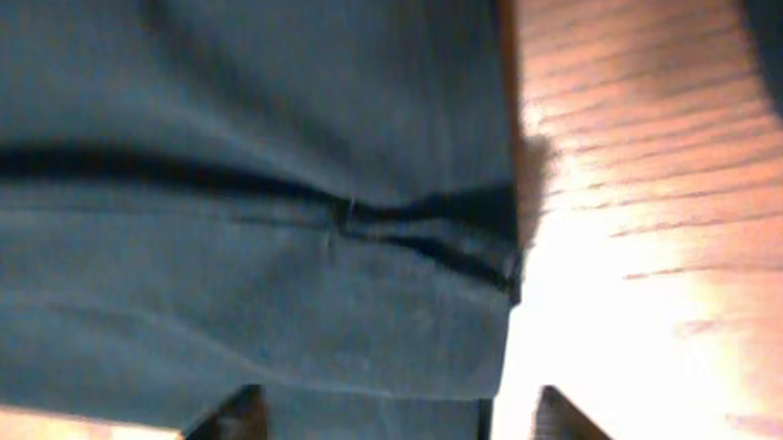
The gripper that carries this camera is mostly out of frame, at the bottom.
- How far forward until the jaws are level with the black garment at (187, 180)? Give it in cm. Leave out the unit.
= 8.8
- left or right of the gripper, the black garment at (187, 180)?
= left
